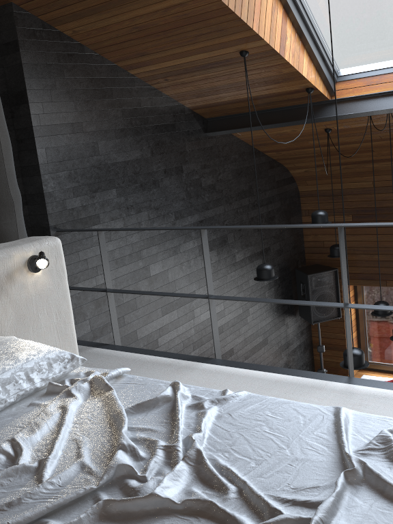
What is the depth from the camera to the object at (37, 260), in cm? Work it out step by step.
Edge pixels: (28, 268), (48, 258)
Real span across the view ~ 10.4 cm
Span in pixels = sqrt((48 - 28)**2 + (268 - 258)**2) = 22 px
Focal length ~ 610 px
Depth = focal length * real span / span in pixels = 610 * 10.4 / 22 = 288.4 cm
